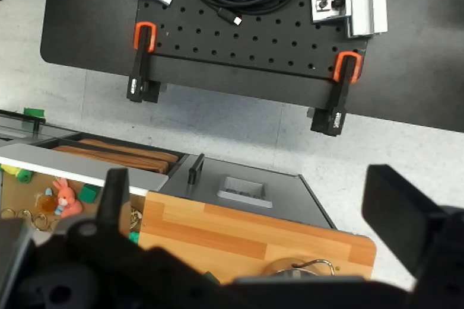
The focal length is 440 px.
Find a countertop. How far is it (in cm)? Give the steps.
Location: (210, 224)
Opposite edges: (140, 227), (370, 275)
Size in pixels = √((370 - 140)² + (275 - 227)²) = 235 px
True size ≈ 39.4 cm
Distance from the camera = focal length · true size / size in pixels = 440 · 39.4 / 235 = 73.8 cm
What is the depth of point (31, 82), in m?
1.405
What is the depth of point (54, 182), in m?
0.898
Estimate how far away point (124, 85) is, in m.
1.343
